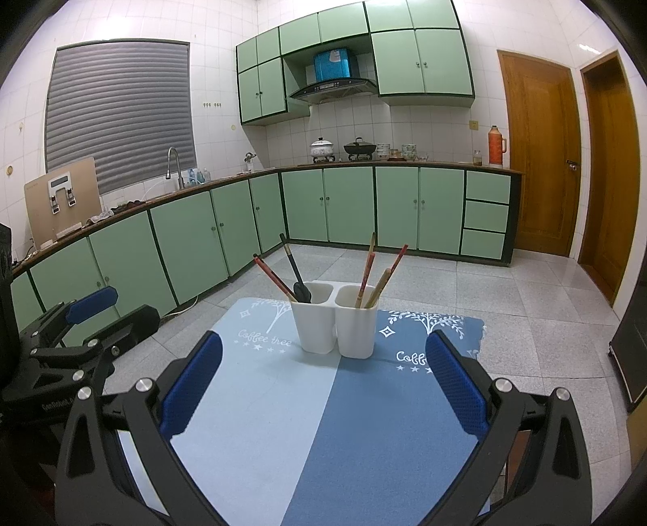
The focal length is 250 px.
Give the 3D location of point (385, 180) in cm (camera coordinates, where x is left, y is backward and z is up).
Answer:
(-49.7, -187.1, 67.8)

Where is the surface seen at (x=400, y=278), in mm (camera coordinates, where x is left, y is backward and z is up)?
(-544, -1718, -96)

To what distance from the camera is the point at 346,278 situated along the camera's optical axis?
1793 mm

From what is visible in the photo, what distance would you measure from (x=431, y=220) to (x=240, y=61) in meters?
2.649

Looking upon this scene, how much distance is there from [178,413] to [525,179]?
269.4 centimetres

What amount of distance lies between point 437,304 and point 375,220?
0.960 m

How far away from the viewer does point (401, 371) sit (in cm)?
39.8

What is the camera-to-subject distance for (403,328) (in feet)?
1.632

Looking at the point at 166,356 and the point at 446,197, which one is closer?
the point at 166,356

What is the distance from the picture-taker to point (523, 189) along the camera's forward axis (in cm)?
172.7

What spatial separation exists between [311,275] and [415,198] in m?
1.020

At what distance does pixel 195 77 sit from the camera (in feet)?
5.463

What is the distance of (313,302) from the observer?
1.532 ft

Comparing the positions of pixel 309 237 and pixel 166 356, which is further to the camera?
pixel 309 237

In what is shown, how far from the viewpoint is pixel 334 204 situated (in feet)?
7.147

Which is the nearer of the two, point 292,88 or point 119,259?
point 119,259

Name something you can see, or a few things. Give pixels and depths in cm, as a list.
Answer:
- dark utensil [299, 286]: 45.6 cm
- mat [324, 425]: 31.6 cm

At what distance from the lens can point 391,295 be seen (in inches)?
60.83
